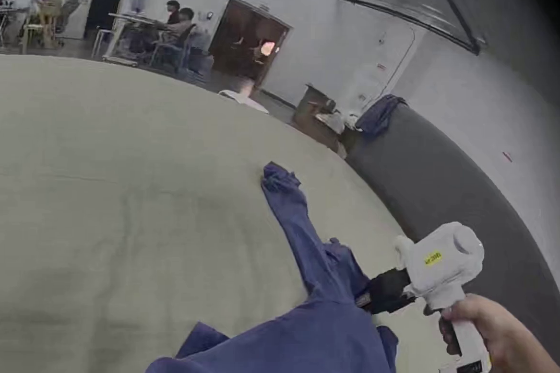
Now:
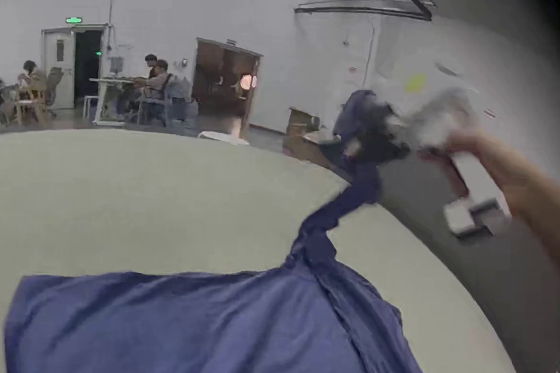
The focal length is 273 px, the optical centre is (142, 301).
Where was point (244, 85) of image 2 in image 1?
[264, 51]
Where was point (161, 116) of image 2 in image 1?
[175, 63]
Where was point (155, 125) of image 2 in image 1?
[167, 70]
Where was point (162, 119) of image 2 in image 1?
[175, 66]
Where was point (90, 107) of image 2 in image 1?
[102, 40]
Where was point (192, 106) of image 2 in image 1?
[208, 59]
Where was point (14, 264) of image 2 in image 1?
[55, 201]
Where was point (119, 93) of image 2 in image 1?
[135, 32]
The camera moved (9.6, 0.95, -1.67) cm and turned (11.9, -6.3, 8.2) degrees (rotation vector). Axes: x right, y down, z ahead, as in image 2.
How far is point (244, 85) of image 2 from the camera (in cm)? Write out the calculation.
In image 1: (264, 51)
Lens distortion: too large to triangulate
Depth by eye ≈ 535.8 cm
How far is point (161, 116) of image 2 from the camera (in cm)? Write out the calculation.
In image 1: (175, 63)
Lens distortion: too large to triangulate
Depth by eye ≈ 384.9 cm
